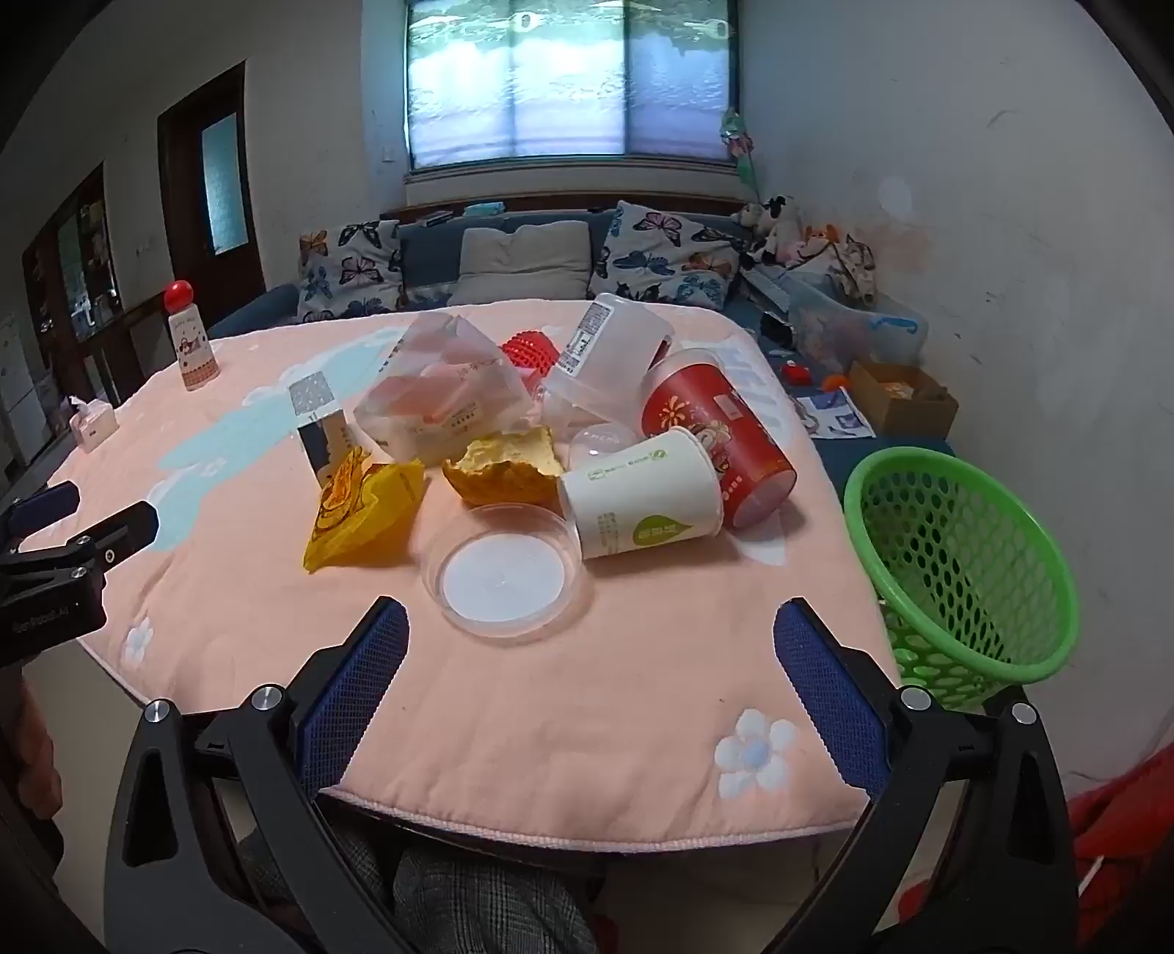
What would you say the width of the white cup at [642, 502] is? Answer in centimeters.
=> 6.0 centimeters
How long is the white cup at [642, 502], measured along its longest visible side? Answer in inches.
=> 3.4 inches
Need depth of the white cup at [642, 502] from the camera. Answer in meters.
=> 0.249 meters
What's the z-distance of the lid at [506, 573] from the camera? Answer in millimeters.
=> 266 millimeters
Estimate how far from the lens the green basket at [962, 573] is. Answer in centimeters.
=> 37.3 centimeters
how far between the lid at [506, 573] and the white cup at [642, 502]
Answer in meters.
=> 0.093 meters
